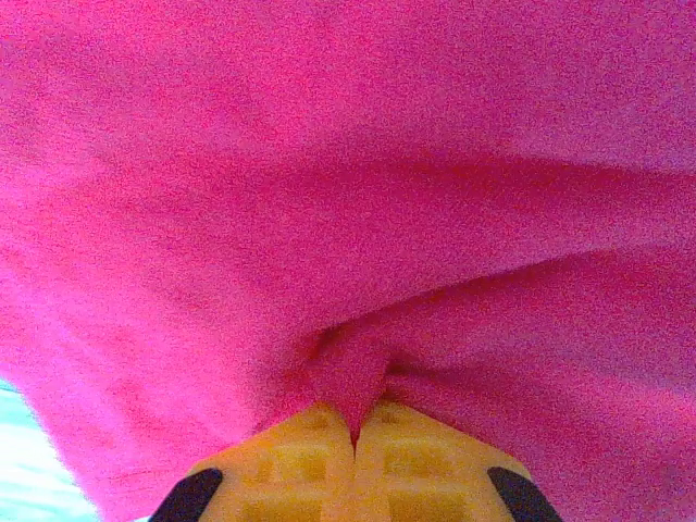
The surface at column 576, row 66 appears at a camera distance of 6.8 cm.
In the real scene, the surface at column 231, row 450 and the surface at column 529, row 275 are separated by 6.5 cm, point to point.
In camera coordinates, the surface at column 281, row 128 has a depth of 7.5 cm.
The surface at column 386, row 209 is at a depth of 7.9 cm.
